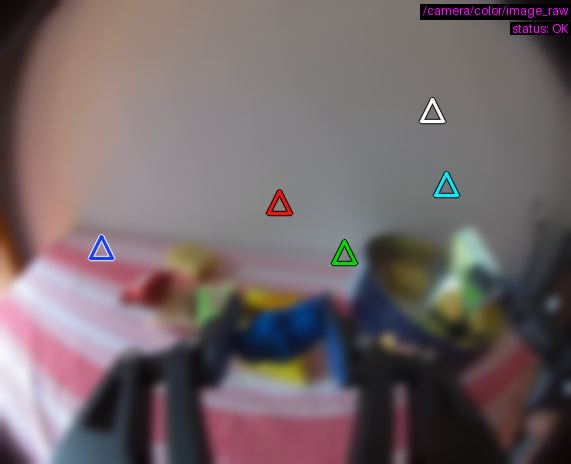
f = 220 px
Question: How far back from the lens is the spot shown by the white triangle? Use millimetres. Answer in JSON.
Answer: {"value_mm": 249}

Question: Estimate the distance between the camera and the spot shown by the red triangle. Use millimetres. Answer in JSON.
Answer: {"value_mm": 336}

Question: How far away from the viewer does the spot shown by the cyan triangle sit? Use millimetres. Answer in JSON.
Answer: {"value_mm": 317}

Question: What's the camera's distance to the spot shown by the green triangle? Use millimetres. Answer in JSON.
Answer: {"value_mm": 384}

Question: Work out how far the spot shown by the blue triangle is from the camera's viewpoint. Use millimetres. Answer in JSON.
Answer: {"value_mm": 295}

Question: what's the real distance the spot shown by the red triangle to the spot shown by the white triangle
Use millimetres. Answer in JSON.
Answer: {"value_mm": 319}

